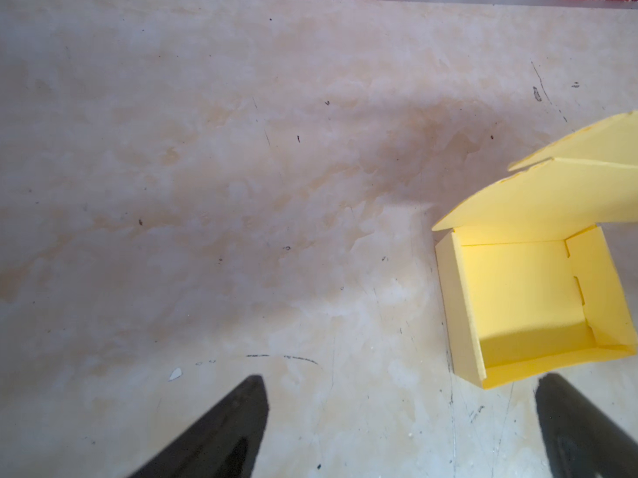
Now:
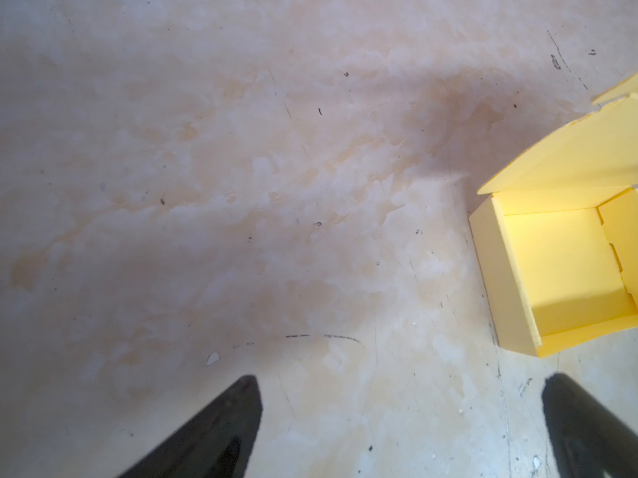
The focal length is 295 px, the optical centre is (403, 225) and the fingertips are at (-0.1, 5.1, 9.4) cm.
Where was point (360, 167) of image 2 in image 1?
[333, 194]
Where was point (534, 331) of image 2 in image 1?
[480, 364]
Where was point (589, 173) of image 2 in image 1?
[544, 213]
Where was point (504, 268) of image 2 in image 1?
[458, 300]
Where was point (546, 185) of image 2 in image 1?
[503, 224]
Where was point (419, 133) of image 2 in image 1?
[394, 162]
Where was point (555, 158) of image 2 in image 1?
[503, 202]
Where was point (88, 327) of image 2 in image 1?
[61, 339]
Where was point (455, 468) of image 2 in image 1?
out of view
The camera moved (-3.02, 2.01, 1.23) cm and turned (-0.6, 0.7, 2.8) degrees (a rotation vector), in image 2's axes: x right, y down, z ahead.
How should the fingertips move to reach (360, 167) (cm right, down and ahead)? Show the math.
Same point in image 1: (333, 194)
Lens distortion: small
With the camera's turn undone = (333, 194) rotated by (0.6, -0.7, -2.8) degrees = (328, 194)
Shift in x = 328 - 360 = -32 px
Pixels from centre = 328 - 403 = -75 px
Depth = (focal length * move right - pixels from centre * move ahead) / shift = (295 * (-3.02) - (-75) * 1.23) / (-32) = (-890.9 - (-92.25)) / (-32) = -798.65 / (-32) = 25.0 cm
Right of the camera ~ -3.6 cm
Down from the camera ~ -4.6 cm
Offset = (right, down, depth) - fingertips = (-3.6, -4.6, 25.0) - (-0.1, 5.1, 9.4) = (-3.5, -9.7, 15.6) cm
If I closed now, would that point be between the fingertips? no
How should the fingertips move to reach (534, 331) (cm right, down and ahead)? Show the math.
Same point in image 1: (480, 364)
Lens distortion: small
With the camera's turn undone = (480, 364) rotated by (0.6, -0.7, -2.8) degrees = (482, 356)
Shift in x = 482 - 534 = -52 px
Pixels from centre = 482 - 403 = 79 px
Depth = (focal length * move right - pixels from centre * move ahead) / shift = (295 * (-3.02) - 79 * 1.23) / (-52) = (-890.9 - 97.17) / (-52) = -988.07 / (-52) = 19.0 cm
Right of the camera ~ 8.4 cm
Down from the camera ~ 6.4 cm
Offset = (right, down, depth) - fingertips = (8.4, 6.4, 19.0) - (-0.1, 5.1, 9.4) = (8.5, 1.3, 9.6) cm
If I closed now, would that point be between the fingertips? no
